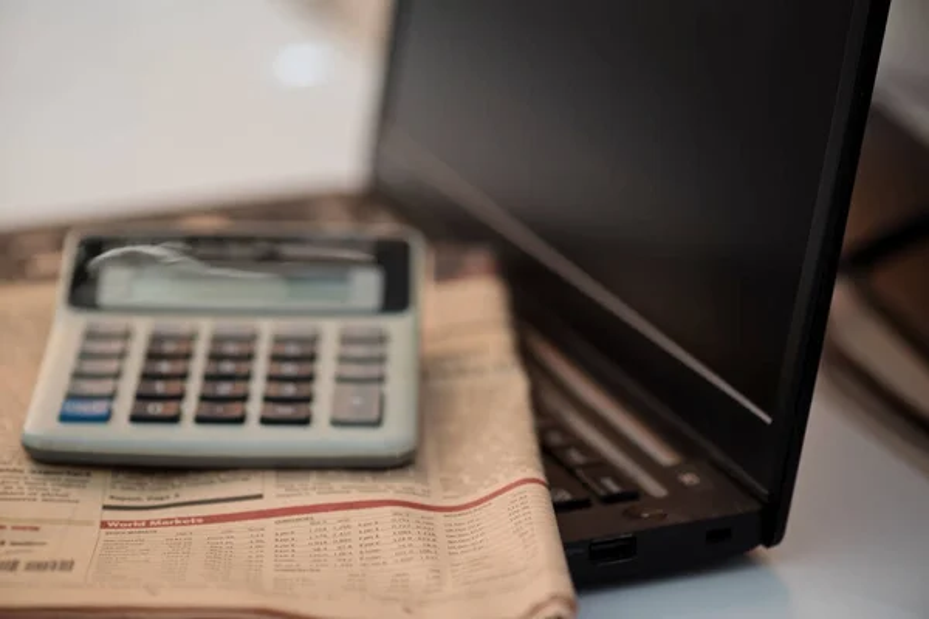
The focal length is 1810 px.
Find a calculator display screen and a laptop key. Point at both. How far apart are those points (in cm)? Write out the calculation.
Calculator display screen: at (242, 273), depth ≈ 52.2 cm
Laptop key: at (607, 485), depth ≈ 48.5 cm
Difference in the image plane ≈ 11.7 cm
Depth difference = 52.2 − 48.5 = 3.7 cm
Total distance = √(difference in the image plane² + depth difference²) = √(11.7² + 3.7²) = 12.3 cm
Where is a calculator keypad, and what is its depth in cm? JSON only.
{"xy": [229, 375], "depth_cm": 49.3}
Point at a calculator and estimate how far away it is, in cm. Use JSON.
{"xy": [233, 348], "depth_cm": 50.0}
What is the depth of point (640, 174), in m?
0.506
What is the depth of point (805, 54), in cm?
44.3
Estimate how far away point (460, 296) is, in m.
0.566
